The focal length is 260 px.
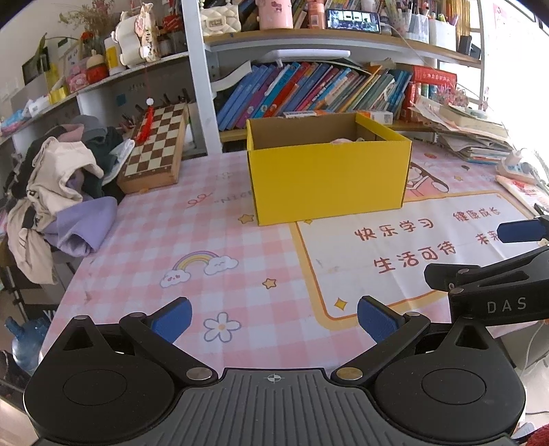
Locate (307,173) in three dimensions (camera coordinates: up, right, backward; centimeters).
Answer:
(8.7, 4.4, -34.2)

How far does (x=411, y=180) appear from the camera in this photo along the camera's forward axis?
18.42 inches

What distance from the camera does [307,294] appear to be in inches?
10.83

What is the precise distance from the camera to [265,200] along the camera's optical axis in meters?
0.357

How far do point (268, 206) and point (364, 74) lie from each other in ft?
1.966

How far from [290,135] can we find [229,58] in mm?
500

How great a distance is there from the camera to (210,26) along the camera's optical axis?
0.462 m

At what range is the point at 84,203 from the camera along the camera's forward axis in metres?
0.385

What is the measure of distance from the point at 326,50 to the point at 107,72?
2.047 feet

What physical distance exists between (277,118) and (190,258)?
33.0cm

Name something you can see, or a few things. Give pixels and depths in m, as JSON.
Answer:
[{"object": "open yellow cardboard box", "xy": [326, 178], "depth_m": 0.349}, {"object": "chessboard case", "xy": [154, 151], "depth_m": 0.531}]

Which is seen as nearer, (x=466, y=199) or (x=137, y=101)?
(x=466, y=199)

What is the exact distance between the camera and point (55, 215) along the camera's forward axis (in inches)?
14.36

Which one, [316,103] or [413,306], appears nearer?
[413,306]

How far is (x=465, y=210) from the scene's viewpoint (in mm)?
373

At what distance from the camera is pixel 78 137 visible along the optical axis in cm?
46.0

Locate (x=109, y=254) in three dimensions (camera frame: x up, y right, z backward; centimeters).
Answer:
(-2.9, -27.3, -35.9)

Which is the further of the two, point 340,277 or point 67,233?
point 67,233
